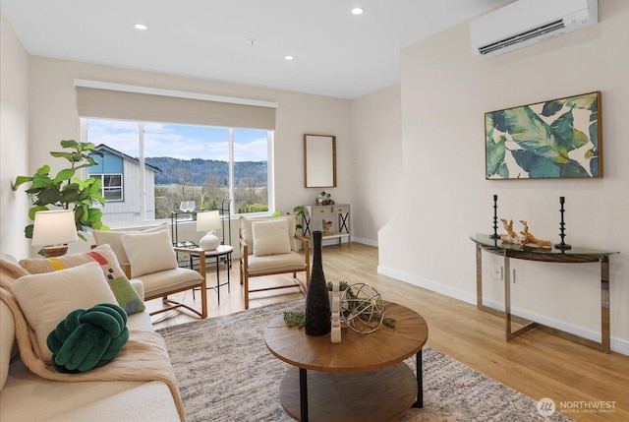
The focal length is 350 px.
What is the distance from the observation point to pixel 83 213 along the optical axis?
3439 millimetres

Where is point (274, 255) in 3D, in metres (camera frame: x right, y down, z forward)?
(-0.43, 0.48, 3.80)

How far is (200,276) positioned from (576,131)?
324cm

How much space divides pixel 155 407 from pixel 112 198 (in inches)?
171

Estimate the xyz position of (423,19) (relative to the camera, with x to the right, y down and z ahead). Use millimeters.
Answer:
(1052, -1856, 3389)

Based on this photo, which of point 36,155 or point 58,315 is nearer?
point 58,315

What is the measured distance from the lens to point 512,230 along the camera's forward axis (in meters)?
2.87

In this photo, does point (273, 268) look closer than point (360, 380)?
No

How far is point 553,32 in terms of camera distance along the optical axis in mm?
2639

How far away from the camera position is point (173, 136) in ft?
17.3

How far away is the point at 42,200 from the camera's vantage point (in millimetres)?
3242

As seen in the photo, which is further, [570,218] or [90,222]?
[90,222]

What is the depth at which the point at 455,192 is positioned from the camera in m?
3.61

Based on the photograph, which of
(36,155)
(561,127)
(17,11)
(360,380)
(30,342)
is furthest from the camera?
(36,155)

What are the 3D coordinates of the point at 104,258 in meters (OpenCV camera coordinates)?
(-1.34, 0.30, 2.24)

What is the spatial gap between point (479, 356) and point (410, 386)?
84 cm

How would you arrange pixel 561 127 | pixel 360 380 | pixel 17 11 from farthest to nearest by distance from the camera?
pixel 17 11 > pixel 561 127 > pixel 360 380

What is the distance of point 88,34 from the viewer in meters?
3.67

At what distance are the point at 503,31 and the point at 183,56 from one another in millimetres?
3496

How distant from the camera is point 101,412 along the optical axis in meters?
1.21

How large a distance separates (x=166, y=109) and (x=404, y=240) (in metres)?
3.72

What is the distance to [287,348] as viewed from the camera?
1694 millimetres

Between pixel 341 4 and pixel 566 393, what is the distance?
3312 mm
